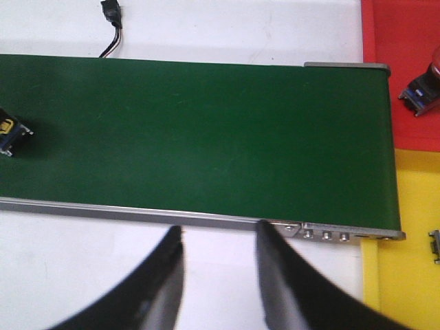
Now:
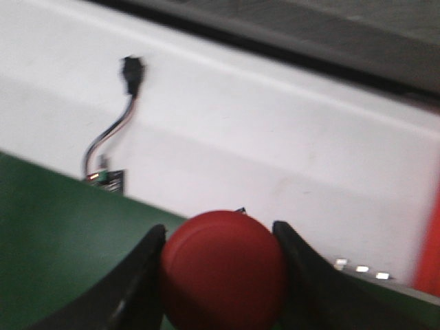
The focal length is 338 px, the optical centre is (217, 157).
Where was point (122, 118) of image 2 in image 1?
[114, 42]
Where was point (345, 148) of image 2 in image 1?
[290, 24]
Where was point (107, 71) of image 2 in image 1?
[92, 16]
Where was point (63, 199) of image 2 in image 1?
[88, 77]
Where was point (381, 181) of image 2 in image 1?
[322, 38]
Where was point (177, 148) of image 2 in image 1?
[164, 54]
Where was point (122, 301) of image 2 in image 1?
on the gripper
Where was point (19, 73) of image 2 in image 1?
[19, 34]
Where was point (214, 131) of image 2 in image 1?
[189, 37]
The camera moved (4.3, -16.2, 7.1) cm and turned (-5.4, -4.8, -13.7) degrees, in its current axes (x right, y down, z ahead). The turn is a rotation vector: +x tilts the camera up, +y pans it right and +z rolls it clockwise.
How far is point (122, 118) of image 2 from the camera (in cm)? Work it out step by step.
Same point in image 1: (114, 42)
Lens distortion: small
Corrected for the turn = (114, 42) rotated by (5.4, 4.8, 13.7) degrees = (175, -11)
Parallax in y = -11 − 118 = -129 px
Pixels from centre = -11 − 157 = -168 px
Depth = (focal length × move down − pixels from centre × move ahead) ÷ parallax = (338 × (-16.2) − (-168) × 7.1) ÷ (-129) = (-5475.6 − (-1192.8)) ÷ (-129) = -4282.8 ÷ (-129) = 33.2 cm
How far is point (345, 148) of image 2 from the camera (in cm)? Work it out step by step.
Same point in image 1: (290, 24)
Lens distortion: small
Corrected for the turn = (290, 24) rotated by (5.4, 4.8, 13.7) degrees = (359, 8)
Parallax in y = 8 − 148 = -140 px
Pixels from centre = 8 − 157 = -149 px
Depth = (focal length × move down − pixels from centre × move ahead) ÷ parallax = (338 × (-16.2) − (-149) × 7.1) ÷ (-140) = (-5475.6 − (-1057.9)) ÷ (-140) = -4417.7 ÷ (-140) = 31.6 cm
